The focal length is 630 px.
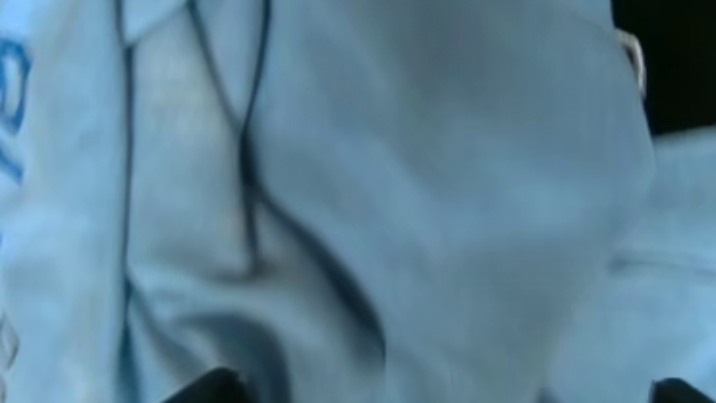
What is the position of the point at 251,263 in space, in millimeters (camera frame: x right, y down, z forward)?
(-28, 17, 179)

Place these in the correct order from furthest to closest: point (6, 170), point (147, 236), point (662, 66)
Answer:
point (6, 170) > point (147, 236) > point (662, 66)

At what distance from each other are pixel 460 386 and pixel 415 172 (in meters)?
0.059

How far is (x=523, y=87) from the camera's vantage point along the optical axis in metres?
0.154

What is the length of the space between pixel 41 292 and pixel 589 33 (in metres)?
0.176

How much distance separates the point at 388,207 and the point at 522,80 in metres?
0.048

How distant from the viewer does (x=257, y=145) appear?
178 mm

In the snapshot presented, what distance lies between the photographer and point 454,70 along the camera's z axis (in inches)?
6.26

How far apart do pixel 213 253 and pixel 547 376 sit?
0.097 meters

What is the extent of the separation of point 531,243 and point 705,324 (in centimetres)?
4.8

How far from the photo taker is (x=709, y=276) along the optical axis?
0.146m

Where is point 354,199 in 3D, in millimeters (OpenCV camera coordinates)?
(0, -1, 171)

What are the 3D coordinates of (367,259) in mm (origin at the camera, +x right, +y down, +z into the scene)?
(3, 15, 171)

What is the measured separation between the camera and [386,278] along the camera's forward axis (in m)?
0.170

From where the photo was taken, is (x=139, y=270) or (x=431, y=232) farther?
(x=139, y=270)

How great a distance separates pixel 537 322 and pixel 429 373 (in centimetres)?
3.2

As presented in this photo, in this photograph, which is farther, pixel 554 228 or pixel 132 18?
pixel 132 18

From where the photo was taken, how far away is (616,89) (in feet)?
0.482

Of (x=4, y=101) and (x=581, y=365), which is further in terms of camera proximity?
(x=4, y=101)

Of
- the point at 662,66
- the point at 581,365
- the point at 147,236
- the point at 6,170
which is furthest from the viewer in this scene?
the point at 6,170

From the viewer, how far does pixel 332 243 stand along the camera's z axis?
0.572ft

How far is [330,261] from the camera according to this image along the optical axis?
0.176m

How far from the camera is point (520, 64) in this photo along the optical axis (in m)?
0.153
